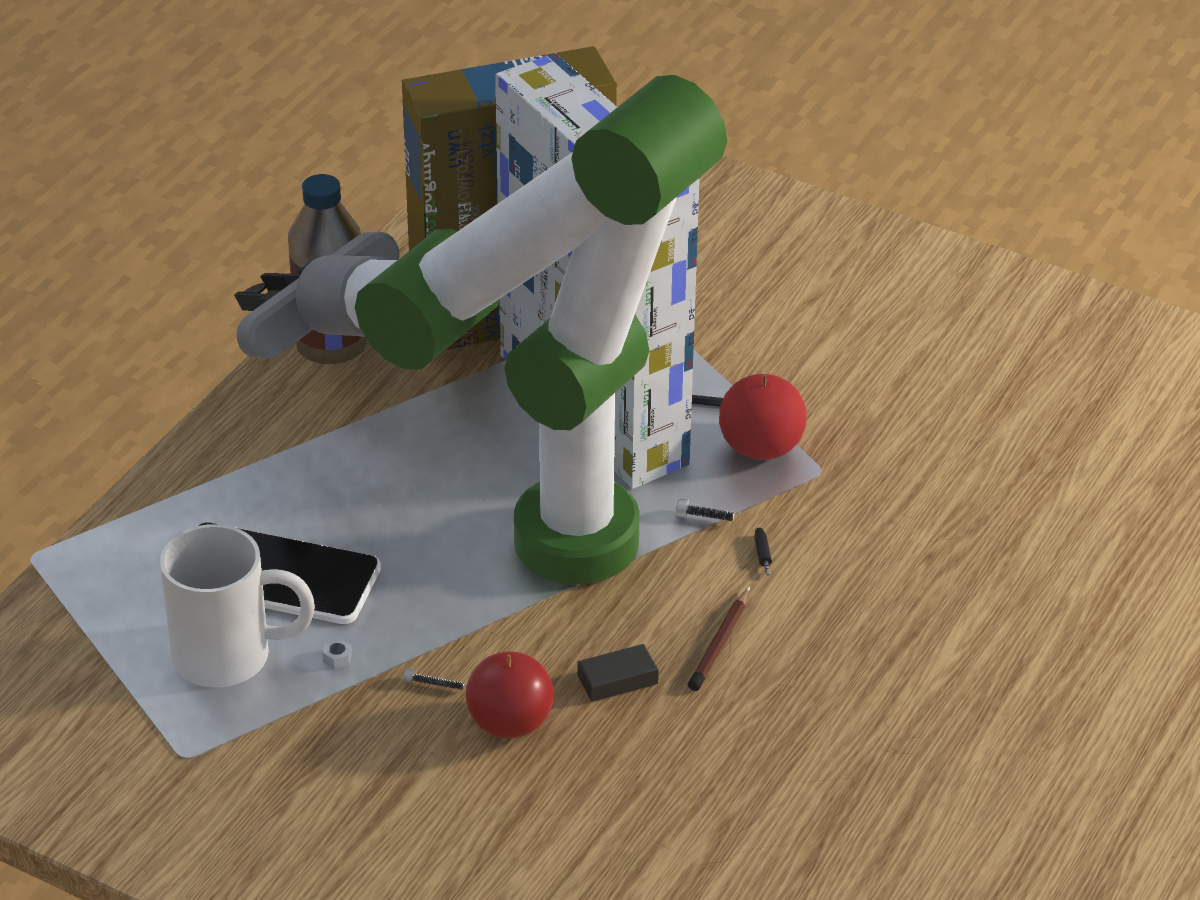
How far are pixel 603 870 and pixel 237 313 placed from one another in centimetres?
185.3

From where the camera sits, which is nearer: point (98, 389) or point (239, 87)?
point (98, 389)

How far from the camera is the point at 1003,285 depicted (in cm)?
260.1

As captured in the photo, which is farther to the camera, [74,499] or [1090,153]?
[1090,153]

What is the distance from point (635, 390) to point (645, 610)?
0.169 m

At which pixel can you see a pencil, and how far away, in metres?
(718,642), 2.261 metres

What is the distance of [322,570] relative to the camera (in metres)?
2.315

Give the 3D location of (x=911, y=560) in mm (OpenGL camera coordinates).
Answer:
(237, -84, -2343)

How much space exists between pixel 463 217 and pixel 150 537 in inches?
14.06

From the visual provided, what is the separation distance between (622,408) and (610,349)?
17.8cm

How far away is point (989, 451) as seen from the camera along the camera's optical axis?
2.439 meters

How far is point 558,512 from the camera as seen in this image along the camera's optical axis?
7.534 ft

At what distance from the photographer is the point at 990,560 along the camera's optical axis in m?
2.343

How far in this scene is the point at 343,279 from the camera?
2261 millimetres

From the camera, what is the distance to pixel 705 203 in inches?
105.75

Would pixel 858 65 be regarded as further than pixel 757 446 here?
Yes

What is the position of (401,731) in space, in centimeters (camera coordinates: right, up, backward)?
(-14.2, -20.1, -220.3)

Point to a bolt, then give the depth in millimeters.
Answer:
[701,511], 2367 millimeters

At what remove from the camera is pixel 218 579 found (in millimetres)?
2255
